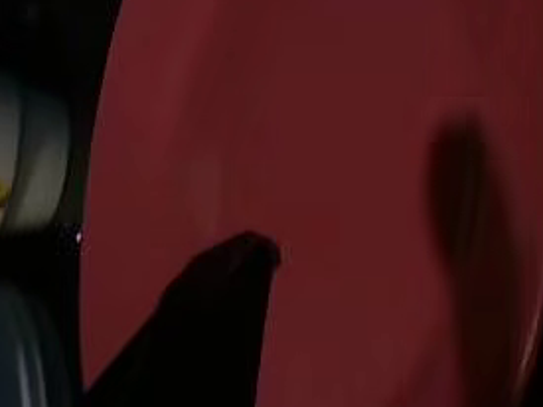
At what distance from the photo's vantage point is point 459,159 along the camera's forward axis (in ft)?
0.518

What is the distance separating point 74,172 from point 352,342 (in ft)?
0.755

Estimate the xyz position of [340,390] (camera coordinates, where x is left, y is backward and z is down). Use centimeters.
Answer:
(-1.6, -18.8, 4.2)

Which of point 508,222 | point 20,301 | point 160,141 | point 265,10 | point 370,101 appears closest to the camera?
point 508,222

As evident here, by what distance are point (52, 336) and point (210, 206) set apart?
148 millimetres

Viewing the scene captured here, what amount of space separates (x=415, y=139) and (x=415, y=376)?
0.049 metres

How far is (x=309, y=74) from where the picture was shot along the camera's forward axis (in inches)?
8.39

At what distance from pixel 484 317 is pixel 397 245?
0.117ft

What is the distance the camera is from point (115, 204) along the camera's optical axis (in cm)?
29.9

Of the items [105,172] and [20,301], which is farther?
[20,301]

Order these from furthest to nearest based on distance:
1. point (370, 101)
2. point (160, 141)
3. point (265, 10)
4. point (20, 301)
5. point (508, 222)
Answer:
point (20, 301)
point (160, 141)
point (265, 10)
point (370, 101)
point (508, 222)

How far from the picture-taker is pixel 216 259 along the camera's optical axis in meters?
0.099

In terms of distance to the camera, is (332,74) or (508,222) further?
(332,74)

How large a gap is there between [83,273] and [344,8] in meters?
0.153

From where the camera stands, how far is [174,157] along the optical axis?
0.281 meters

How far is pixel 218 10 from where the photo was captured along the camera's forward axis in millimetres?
260

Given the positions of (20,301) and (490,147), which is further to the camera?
(20,301)

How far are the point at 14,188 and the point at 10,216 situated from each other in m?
0.015

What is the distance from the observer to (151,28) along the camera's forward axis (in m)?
0.284

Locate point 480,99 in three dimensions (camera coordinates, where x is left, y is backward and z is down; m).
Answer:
(-0.040, -0.152, -0.020)

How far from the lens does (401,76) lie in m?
0.177

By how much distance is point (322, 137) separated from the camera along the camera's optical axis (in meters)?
0.205

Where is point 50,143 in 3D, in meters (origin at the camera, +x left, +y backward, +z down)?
(0.099, -0.388, -0.028)
